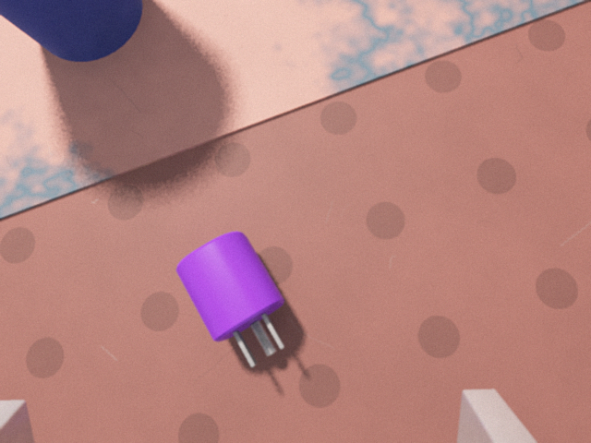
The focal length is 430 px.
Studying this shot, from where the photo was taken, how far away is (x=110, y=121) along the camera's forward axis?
212 mm

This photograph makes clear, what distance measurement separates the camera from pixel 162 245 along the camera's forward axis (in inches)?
7.81

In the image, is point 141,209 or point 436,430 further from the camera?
point 141,209

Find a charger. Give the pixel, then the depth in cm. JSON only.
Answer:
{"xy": [232, 291], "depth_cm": 15.8}

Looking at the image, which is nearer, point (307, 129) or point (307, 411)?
point (307, 411)

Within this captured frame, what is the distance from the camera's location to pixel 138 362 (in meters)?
0.19

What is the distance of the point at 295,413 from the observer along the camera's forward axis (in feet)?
0.59

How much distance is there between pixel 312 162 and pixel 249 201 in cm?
3.5

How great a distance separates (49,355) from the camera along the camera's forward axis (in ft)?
0.63

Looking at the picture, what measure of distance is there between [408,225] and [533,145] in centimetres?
6.9

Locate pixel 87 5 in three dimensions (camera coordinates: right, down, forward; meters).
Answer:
(-0.090, -0.094, 0.185)

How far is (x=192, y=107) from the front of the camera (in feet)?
0.69

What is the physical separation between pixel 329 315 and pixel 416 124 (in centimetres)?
9.8

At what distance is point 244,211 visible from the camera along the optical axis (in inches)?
7.84

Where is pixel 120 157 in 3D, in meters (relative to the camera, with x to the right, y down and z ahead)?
(-0.085, -0.031, 0.207)

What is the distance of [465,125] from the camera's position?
0.20 m

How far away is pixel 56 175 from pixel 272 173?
0.10 m
